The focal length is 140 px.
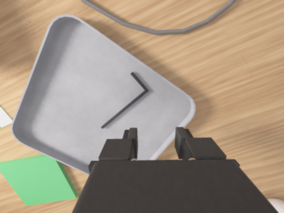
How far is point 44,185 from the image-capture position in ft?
0.73

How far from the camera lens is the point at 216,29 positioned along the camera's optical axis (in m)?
0.15

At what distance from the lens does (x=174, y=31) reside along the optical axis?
146 millimetres

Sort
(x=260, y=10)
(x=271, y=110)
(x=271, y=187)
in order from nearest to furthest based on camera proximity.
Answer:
(x=260, y=10), (x=271, y=110), (x=271, y=187)

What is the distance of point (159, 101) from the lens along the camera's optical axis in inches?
6.89

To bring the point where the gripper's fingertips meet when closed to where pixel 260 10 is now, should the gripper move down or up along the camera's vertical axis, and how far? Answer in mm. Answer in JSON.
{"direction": "up", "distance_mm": 127}

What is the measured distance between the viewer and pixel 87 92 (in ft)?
0.56

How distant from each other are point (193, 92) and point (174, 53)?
0.172 ft

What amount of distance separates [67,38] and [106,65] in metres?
0.05

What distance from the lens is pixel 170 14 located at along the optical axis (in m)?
0.14

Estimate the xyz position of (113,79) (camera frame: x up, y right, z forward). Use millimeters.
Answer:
(32, -34, 165)

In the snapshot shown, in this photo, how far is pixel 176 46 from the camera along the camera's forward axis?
0.508ft

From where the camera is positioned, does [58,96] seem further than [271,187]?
No

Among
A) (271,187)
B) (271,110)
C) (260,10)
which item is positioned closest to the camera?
(260,10)

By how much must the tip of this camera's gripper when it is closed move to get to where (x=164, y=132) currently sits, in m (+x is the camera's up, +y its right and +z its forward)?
(-0.006, 0.017, 0.058)

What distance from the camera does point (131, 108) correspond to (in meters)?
0.18

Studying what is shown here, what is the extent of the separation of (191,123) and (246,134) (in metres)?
0.08

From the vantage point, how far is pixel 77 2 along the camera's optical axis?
0.459 ft

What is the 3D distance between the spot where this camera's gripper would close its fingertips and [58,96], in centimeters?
12.9

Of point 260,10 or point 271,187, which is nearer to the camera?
point 260,10

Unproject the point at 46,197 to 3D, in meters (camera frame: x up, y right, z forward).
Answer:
(-0.151, -0.158, 0.233)

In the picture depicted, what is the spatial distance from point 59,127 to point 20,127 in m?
0.05

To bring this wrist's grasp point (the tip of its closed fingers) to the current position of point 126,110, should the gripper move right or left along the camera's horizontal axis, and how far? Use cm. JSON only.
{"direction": "left", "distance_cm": 3.3}

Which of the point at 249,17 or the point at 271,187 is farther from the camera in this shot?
the point at 271,187

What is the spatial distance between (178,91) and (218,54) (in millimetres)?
60

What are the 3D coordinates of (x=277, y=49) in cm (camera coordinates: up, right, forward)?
(6.3, 15.1, 15.6)
